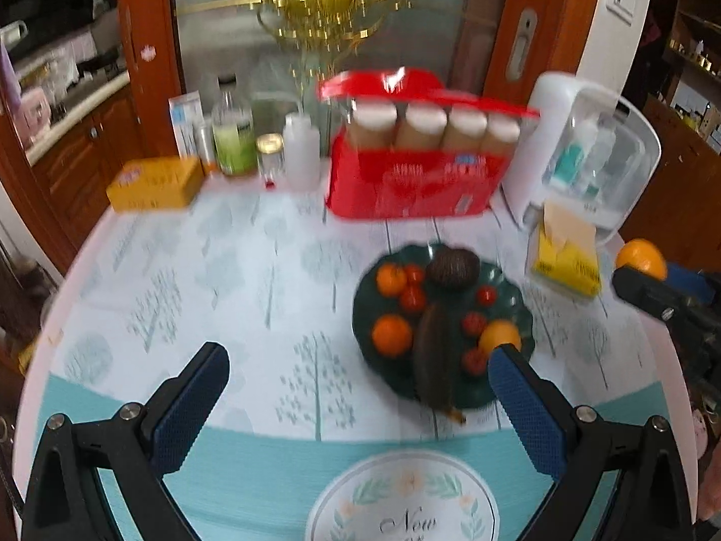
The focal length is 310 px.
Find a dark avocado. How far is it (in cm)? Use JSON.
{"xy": [453, 268], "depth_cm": 38.1}
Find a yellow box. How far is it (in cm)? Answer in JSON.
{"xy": [155, 184], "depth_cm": 45.3}
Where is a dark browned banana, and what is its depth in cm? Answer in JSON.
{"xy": [433, 360], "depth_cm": 30.2}
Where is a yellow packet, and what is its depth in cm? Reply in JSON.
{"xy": [567, 259], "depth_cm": 39.9}
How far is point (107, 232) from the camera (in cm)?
43.4
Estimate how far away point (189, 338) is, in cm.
33.7
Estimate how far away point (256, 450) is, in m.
0.265
